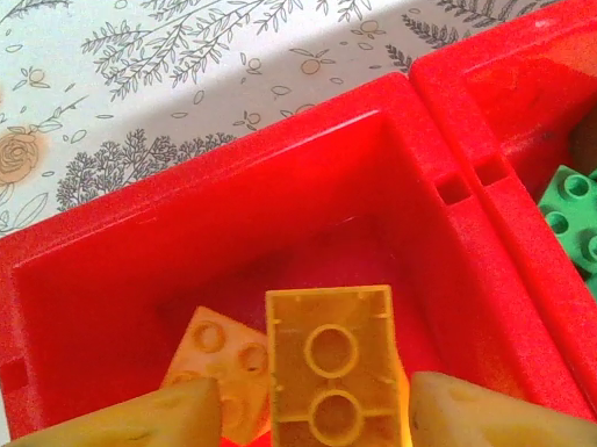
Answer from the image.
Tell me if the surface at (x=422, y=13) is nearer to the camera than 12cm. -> nope
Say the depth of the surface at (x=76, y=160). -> 21.3cm
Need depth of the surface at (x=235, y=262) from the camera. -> 17.3cm
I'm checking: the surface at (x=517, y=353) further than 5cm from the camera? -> yep
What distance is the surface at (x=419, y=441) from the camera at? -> 8.5cm
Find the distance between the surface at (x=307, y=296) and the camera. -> 9.6cm
